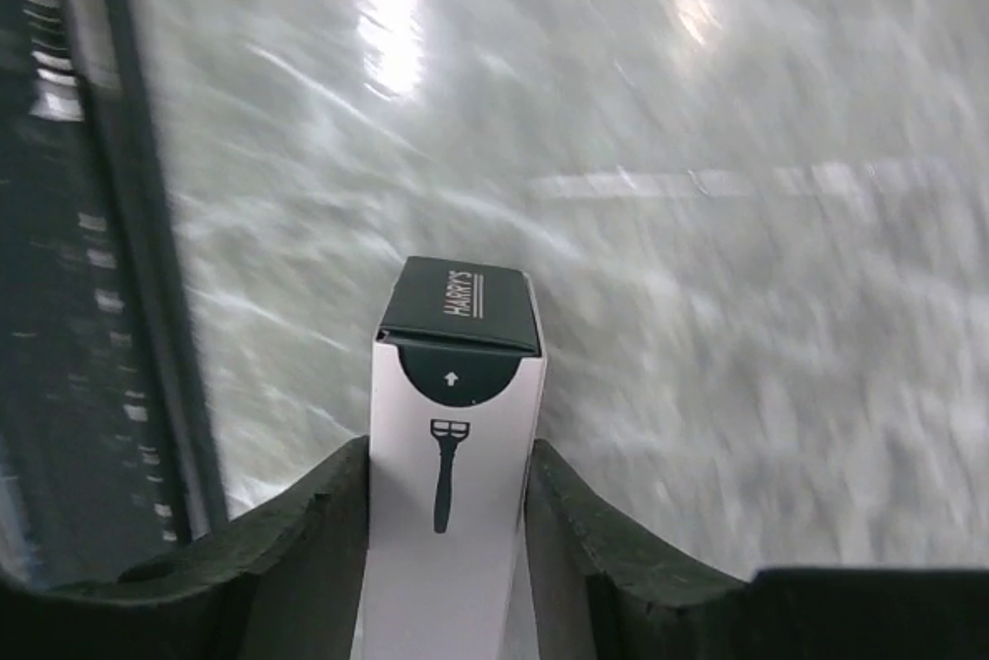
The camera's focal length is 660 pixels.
fingertips to the box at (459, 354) under 2 cm? (yes/no) no
